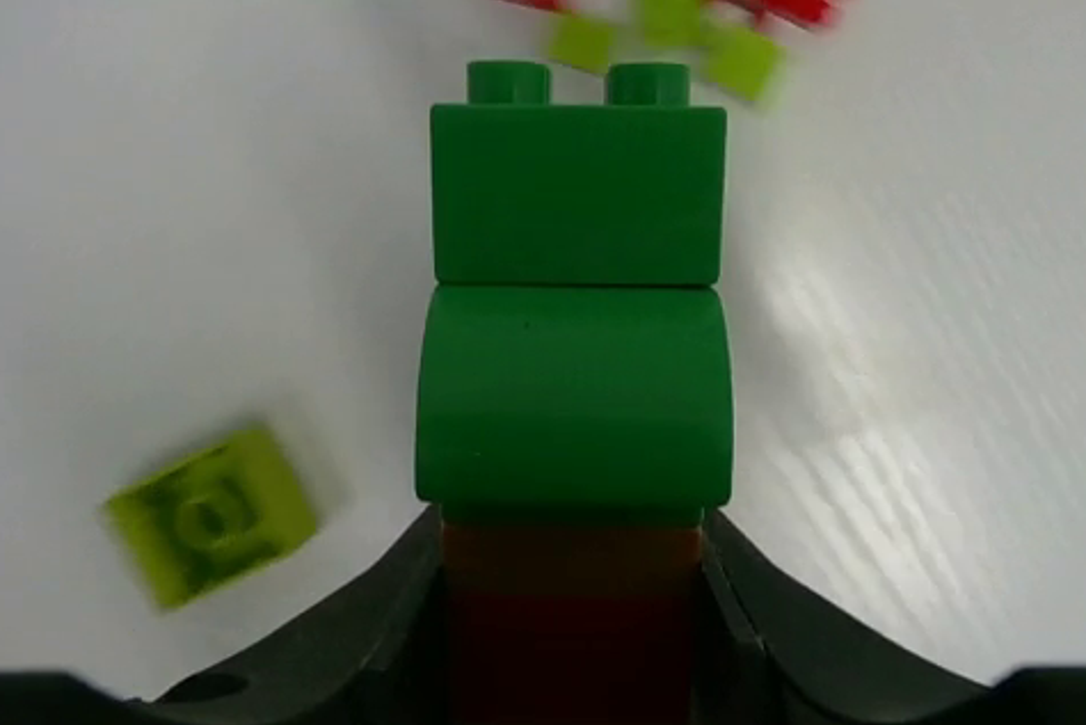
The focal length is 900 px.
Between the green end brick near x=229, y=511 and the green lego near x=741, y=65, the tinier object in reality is the green lego.
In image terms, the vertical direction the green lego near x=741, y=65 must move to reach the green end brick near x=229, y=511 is down.
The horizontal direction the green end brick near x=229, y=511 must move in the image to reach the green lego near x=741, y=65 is right.
